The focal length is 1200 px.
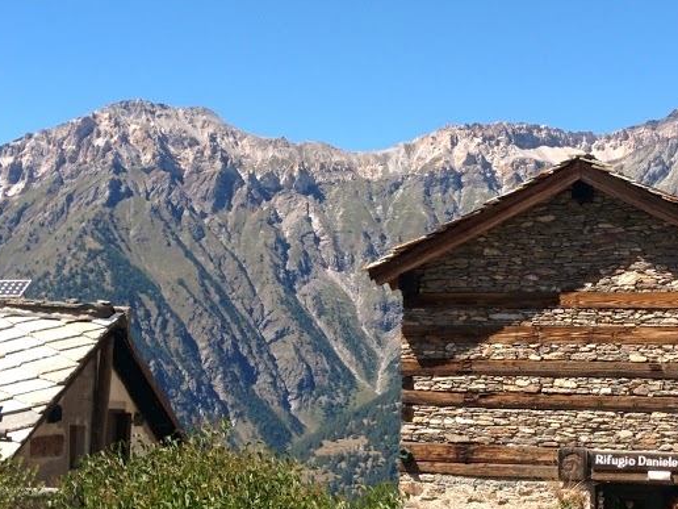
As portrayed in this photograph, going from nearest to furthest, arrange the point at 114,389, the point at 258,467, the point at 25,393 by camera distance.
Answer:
the point at 258,467 → the point at 25,393 → the point at 114,389

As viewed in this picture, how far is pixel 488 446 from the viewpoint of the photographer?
23.1m

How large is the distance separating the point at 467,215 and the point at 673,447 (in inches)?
227

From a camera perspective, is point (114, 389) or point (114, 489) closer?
point (114, 489)

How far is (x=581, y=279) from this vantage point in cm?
2302

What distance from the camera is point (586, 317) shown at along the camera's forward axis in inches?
901

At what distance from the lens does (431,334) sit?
23679 millimetres

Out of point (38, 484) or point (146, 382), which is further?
point (146, 382)

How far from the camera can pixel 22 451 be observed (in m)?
20.0

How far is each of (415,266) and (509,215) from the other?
208 cm

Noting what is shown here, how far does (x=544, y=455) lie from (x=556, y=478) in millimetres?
463

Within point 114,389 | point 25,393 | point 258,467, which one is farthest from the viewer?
point 114,389

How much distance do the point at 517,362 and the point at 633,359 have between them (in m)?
2.19

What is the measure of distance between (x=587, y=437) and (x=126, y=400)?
1025 cm

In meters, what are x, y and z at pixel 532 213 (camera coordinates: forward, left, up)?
(23.38, -3.77, 0.79)

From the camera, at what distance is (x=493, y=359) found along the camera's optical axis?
2330 cm

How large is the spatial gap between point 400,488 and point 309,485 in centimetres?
578

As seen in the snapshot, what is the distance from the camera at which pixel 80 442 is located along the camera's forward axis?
928 inches

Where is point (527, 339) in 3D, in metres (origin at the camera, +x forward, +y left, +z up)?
(23.15, -3.63, -1.64)

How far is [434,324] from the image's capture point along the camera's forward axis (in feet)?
77.7

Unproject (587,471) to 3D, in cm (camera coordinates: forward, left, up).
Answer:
(2237, -462, -402)

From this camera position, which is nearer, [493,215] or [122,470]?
[122,470]

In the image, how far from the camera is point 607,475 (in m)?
22.4
